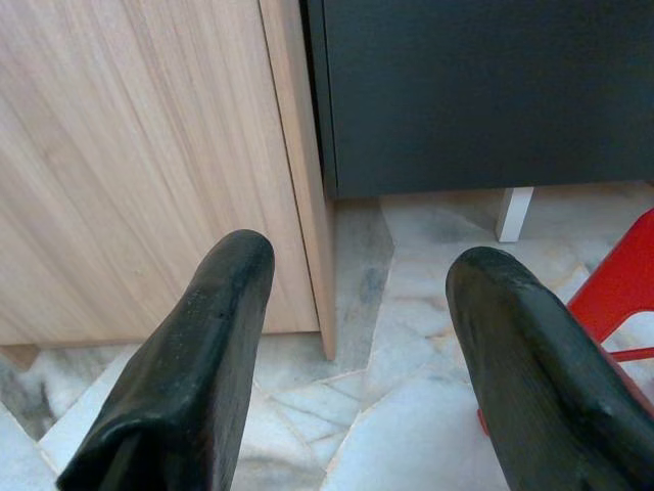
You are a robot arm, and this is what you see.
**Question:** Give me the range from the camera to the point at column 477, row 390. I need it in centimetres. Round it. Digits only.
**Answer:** 9

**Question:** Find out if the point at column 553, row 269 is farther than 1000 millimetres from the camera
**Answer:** No

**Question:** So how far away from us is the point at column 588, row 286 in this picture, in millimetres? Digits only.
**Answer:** 385

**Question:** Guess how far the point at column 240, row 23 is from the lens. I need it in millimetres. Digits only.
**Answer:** 336

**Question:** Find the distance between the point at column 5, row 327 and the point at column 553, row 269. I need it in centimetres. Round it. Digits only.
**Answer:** 98

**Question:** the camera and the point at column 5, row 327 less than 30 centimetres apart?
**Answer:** No

